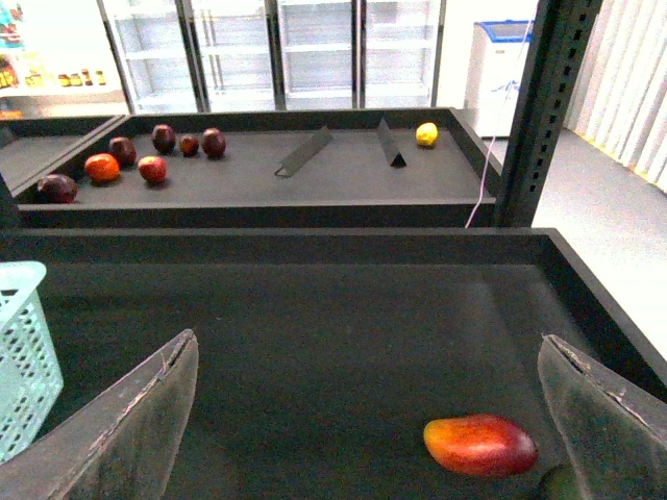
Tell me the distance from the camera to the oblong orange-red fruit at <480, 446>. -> approx. 45.5 centimetres
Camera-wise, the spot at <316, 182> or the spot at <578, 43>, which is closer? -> the spot at <578, 43>
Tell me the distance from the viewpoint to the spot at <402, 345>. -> approx. 65.5 centimetres
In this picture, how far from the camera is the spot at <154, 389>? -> approx. 7.8 centimetres
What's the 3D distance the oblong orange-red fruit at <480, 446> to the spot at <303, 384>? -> approx. 24.7 centimetres
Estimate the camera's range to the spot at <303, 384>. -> approx. 59.1 centimetres
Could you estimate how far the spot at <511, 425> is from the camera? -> approx. 47.5 centimetres
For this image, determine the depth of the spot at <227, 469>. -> approx. 48.7 centimetres
